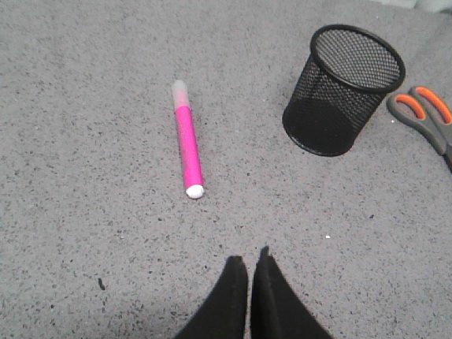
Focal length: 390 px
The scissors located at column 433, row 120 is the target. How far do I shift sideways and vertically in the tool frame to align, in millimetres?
right 219 millimetres, down 31 millimetres
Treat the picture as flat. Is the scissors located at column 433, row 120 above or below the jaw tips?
above
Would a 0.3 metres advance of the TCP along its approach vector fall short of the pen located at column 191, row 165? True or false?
false
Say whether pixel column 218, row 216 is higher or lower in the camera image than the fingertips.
higher
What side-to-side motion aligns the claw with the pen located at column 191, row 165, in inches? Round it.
left 2 inches
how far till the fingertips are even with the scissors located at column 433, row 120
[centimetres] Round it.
35 centimetres
